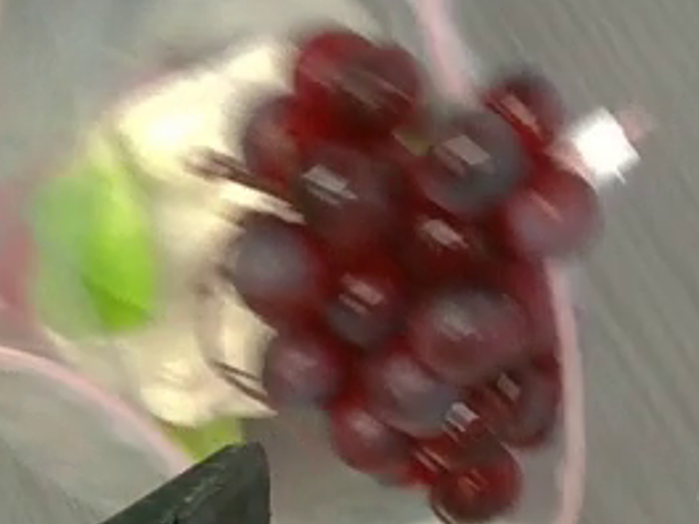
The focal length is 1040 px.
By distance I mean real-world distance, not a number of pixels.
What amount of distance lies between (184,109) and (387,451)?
0.337ft

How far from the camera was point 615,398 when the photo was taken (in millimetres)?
503

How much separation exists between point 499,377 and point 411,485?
0.115 ft

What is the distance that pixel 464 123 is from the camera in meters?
0.195

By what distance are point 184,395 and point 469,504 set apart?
80 millimetres

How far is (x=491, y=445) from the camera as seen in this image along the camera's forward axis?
21.7 centimetres

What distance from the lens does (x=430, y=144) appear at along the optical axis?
196 millimetres

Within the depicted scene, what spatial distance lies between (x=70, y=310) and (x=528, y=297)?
0.121 m

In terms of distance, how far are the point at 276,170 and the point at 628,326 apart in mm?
353

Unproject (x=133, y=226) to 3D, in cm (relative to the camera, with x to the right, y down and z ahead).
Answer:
(-5.1, -0.8, 26.1)

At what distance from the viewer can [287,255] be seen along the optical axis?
20.2 centimetres

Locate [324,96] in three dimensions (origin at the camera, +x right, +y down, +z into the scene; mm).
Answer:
(-4, -31, 200)

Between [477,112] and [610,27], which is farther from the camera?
[610,27]

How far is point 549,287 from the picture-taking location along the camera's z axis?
0.673ft

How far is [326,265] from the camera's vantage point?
0.203 meters

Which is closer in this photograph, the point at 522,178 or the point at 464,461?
the point at 522,178

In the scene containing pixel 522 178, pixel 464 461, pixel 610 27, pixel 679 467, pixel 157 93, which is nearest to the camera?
pixel 522 178

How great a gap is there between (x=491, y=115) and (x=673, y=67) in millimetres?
424

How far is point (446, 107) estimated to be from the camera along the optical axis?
0.201 m

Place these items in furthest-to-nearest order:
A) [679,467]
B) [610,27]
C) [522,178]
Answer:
[610,27] → [679,467] → [522,178]

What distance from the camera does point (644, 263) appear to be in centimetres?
53.2

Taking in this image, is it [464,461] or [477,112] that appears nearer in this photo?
[477,112]

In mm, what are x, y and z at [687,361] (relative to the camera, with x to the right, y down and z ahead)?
(173, 51, 514)
